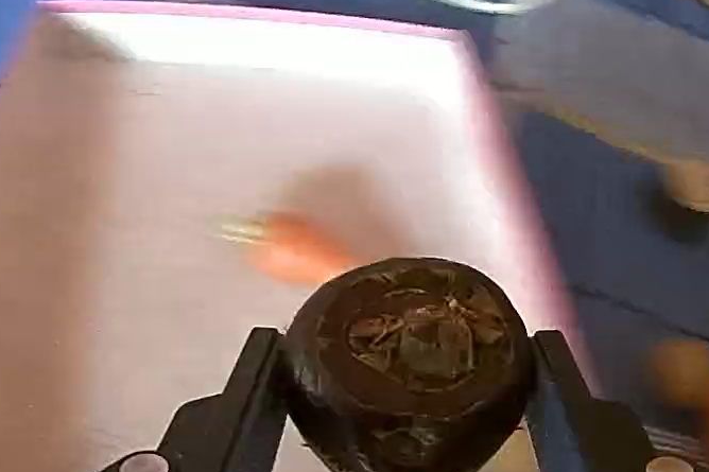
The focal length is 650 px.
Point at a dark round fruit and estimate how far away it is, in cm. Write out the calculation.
Location: (411, 354)
Opposite edges: (308, 444), (507, 301)
Apparent size = √((507 − 308)² + (444 − 301)²) = 245 px
True size ≈ 4.0 cm
Depth = focal length × true size ÷ apparent size = 650 × 4.0 ÷ 245 = 10.6 cm
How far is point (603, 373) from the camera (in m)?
0.23
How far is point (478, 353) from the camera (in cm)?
9.8
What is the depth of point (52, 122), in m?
0.24
